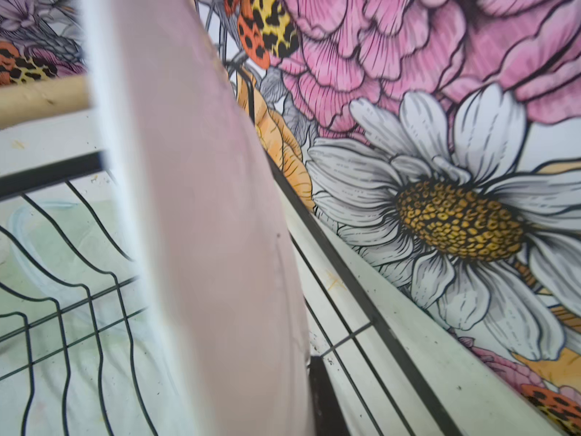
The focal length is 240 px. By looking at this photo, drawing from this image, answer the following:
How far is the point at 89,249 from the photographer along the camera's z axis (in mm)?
317

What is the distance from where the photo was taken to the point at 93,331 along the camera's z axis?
0.875ft

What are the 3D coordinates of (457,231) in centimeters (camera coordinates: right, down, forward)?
(15.5, 1.2, 21.8)

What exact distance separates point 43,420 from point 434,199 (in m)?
0.405

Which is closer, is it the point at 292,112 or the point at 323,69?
the point at 323,69

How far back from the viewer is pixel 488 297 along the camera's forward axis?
232 millimetres

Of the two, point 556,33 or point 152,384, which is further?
point 152,384

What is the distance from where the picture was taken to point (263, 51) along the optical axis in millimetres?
275

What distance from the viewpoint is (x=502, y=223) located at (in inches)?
7.36

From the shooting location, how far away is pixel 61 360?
9.88 inches

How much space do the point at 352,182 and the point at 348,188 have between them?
13 mm

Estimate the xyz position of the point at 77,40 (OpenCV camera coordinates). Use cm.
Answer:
(-38.3, -30.1, 47.9)

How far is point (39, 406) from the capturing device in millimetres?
231

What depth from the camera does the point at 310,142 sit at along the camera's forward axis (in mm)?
297

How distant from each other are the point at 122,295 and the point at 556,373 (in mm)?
467

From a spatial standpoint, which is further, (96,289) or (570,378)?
(96,289)

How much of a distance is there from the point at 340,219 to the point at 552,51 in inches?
9.27
